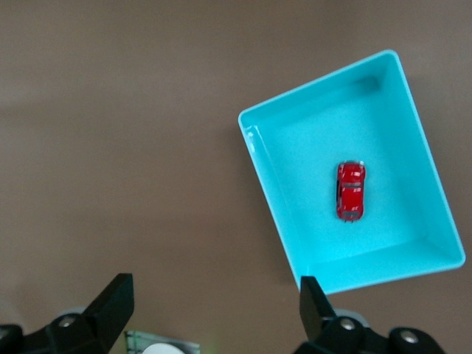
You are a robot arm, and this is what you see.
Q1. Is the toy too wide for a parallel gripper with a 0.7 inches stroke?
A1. Yes.

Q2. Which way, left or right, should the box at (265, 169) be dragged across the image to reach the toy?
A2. right

